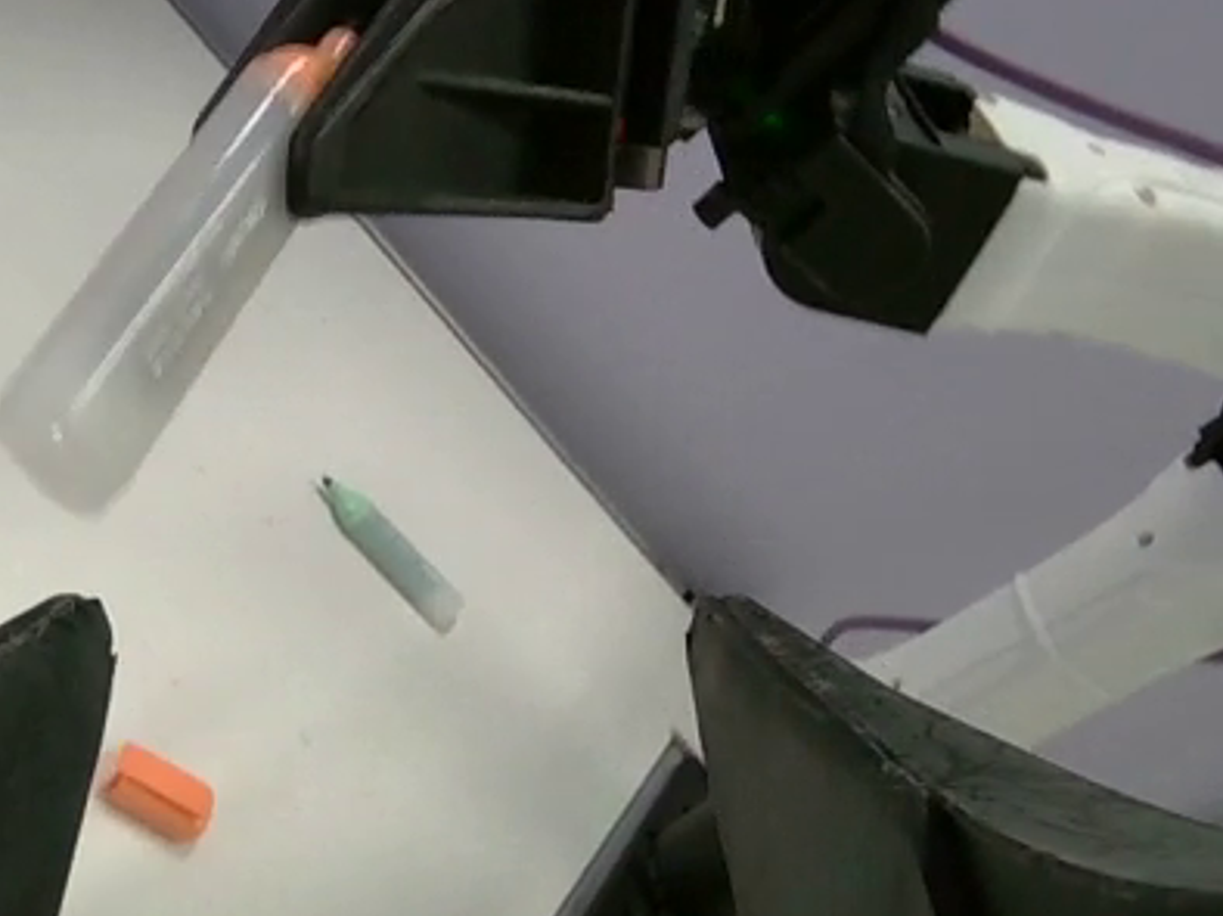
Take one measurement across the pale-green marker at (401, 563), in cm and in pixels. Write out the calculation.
Actual size ≈ 10.7 cm
Opposite edges: (321, 479), (456, 621)
Size in pixels = sqrt((456 - 321)^2 + (621 - 479)^2) = 196 px
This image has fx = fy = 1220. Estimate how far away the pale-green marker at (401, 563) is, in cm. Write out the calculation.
Depth = focal length * actual size / size in pixels = 1220 * 10.7 / 196 = 66.6 cm
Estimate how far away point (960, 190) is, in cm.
32.8
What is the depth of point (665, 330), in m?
0.860
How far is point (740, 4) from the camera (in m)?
0.301
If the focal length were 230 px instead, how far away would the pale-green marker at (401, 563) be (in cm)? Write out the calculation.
Depth = focal length * actual size / size in pixels = 230 * 10.7 / 196 = 12.6 cm
